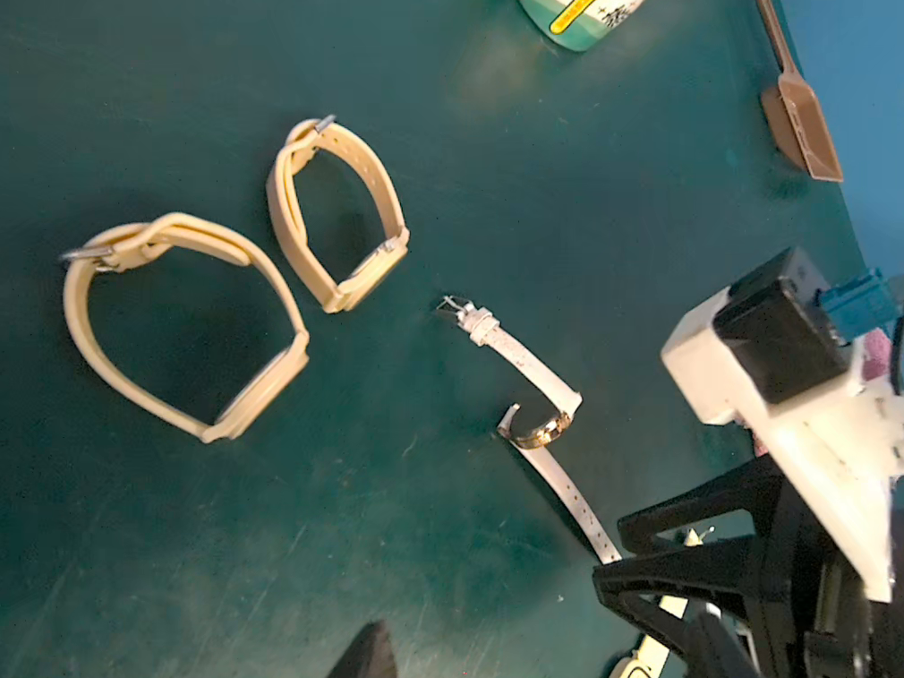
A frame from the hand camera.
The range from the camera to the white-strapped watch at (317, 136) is 22.0 cm.
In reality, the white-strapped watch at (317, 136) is 4.9 cm wide.
